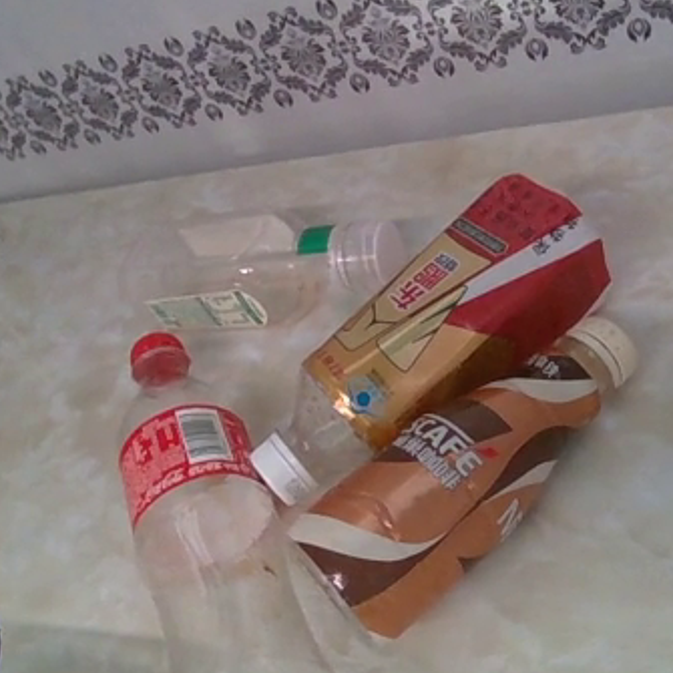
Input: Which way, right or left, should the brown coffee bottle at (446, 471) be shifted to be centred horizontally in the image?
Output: left
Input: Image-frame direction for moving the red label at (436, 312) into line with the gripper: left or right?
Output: left
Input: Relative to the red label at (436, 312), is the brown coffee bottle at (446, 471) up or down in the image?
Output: down
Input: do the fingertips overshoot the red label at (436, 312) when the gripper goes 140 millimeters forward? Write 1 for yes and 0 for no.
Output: 0
